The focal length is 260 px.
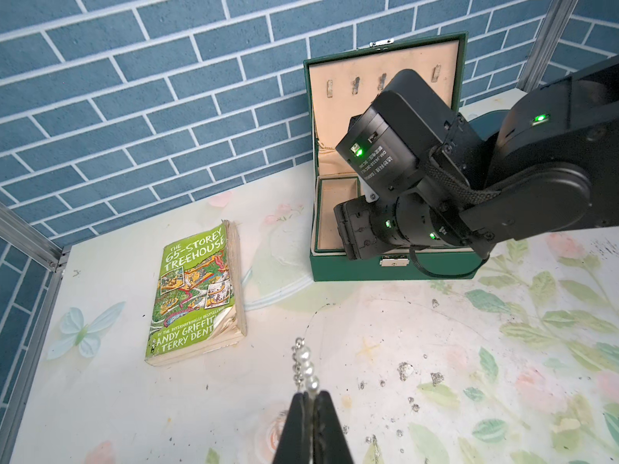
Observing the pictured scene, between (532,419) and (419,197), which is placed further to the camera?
(532,419)

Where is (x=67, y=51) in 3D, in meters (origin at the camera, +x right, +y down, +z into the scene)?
(-0.348, -0.243, 0.394)

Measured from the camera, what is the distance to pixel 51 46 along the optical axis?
386 mm

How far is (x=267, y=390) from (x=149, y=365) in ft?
0.577

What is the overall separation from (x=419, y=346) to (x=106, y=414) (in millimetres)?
410

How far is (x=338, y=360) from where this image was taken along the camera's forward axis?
1.067ft

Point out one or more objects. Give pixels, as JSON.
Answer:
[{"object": "jewelry chain", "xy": [303, 364]}]

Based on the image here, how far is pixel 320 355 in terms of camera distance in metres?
0.332

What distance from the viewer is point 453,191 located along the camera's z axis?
16.0 centimetres

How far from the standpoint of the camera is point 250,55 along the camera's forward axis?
47.0cm

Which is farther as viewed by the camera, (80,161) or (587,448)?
(80,161)

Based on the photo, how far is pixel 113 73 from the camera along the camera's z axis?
0.425 meters

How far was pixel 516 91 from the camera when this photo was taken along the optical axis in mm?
700

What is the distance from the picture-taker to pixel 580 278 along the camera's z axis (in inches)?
13.90

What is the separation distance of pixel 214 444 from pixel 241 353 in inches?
3.79

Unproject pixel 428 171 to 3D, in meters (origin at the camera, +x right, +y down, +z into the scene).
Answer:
(0.073, -0.034, 0.161)

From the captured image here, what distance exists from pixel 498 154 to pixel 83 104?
0.572 m

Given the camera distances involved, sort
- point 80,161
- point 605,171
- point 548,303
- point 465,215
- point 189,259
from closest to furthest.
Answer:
point 605,171 → point 465,215 → point 548,303 → point 189,259 → point 80,161
